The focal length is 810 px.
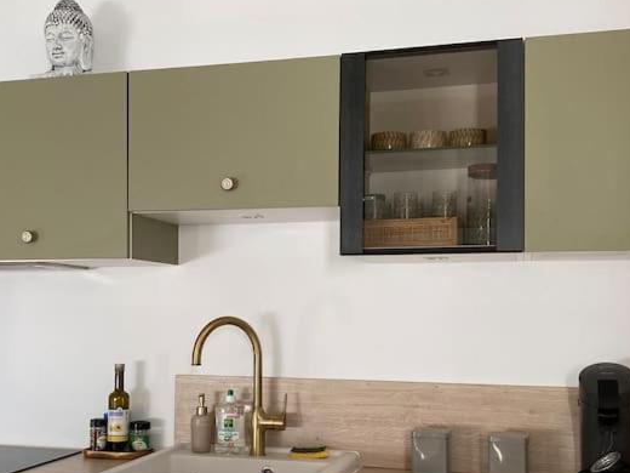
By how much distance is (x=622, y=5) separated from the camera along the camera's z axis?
2.32m

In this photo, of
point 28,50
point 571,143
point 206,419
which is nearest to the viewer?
point 571,143

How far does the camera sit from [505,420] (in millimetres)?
2241

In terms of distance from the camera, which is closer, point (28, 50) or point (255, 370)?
point (255, 370)

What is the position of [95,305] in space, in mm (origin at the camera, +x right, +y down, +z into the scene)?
(-713, 221, 2587)

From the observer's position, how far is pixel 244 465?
225 cm

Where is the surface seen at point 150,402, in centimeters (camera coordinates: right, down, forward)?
(-52, 52, 252)

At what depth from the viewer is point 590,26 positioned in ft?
7.68

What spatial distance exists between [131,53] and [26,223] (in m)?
0.71

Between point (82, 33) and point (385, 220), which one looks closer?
point (385, 220)

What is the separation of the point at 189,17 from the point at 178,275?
2.70ft

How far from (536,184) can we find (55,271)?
1536mm

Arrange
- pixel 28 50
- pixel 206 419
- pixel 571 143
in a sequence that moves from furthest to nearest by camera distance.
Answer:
pixel 28 50 > pixel 206 419 > pixel 571 143

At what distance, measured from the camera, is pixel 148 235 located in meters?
2.32

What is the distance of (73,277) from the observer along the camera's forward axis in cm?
261

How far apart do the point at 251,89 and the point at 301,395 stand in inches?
35.4

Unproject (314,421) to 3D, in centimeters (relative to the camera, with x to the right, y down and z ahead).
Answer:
(0, 55, 237)

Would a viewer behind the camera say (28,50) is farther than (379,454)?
Yes

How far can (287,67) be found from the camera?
2.15m

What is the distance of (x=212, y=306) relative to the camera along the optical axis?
250 cm

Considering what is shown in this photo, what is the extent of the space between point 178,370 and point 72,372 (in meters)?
0.37

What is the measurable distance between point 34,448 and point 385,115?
1.54 m

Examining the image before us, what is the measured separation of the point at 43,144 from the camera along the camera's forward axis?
2296mm
